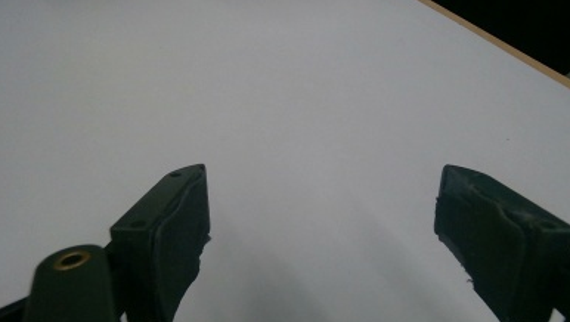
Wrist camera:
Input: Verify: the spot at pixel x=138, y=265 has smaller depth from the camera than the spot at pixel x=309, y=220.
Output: Yes.
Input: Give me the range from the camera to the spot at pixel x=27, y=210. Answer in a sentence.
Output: I'd estimate 13.4cm.
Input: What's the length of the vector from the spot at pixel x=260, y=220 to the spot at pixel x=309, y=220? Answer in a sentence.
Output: It's about 2.4cm.
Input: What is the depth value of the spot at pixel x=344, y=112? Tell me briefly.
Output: Looks like 22.1cm.
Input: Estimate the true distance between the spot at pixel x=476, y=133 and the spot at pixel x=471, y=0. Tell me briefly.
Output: Around 149.4cm.
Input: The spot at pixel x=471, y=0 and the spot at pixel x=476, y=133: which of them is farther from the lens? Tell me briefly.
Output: Probably the spot at pixel x=471, y=0.
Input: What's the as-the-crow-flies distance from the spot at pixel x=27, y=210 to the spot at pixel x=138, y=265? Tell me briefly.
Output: approx 10.4cm
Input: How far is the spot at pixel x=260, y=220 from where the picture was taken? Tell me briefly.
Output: Around 15.1cm.
